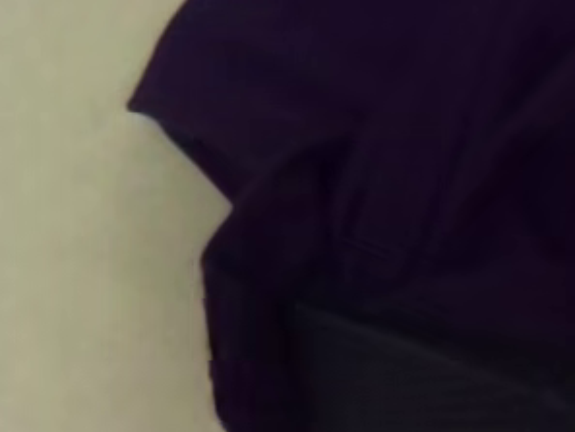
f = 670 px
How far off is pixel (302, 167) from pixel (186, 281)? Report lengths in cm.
approx. 4.2 cm

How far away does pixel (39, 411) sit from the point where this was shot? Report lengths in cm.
approx. 17.2 cm

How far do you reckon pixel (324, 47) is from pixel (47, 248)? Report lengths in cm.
approx. 9.8 cm

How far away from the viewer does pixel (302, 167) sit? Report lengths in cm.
approx. 15.7 cm

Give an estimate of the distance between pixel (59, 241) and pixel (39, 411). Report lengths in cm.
approx. 5.0 cm

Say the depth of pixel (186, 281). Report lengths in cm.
approx. 16.8 cm

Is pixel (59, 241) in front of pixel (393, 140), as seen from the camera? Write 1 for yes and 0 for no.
0

